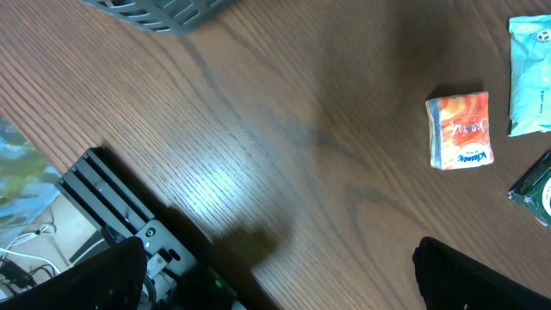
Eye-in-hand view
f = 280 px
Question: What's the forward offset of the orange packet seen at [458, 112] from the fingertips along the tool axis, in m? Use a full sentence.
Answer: Measured along the approach axis, the fingertips are short of the orange packet seen at [458, 112] by 0.190 m.

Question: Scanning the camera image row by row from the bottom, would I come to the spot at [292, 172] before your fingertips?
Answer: No.

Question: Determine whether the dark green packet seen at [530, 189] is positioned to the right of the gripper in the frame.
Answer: yes

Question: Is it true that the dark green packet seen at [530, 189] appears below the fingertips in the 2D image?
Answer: No.

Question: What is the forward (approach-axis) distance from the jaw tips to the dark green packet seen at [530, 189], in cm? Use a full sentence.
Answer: The axial distance from the jaws to the dark green packet seen at [530, 189] is 17.2 cm.

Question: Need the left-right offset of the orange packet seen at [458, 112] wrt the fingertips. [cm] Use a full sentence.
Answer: The left/right gap between the gripper fingers and the orange packet seen at [458, 112] measures 17.5 cm right.

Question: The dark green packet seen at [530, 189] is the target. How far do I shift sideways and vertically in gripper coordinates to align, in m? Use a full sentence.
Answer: In the end effector's frame, pointing the fingers straight at the dark green packet seen at [530, 189] calls for a shift of 0.263 m right and 0.086 m down.

